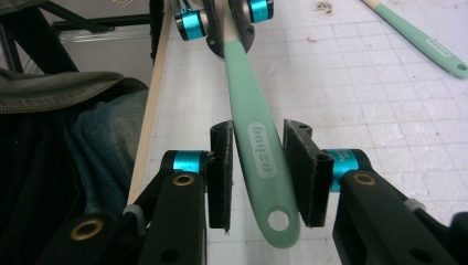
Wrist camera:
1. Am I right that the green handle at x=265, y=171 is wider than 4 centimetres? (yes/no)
No
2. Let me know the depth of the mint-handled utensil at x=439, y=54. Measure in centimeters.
It's about 20.2 centimetres away.
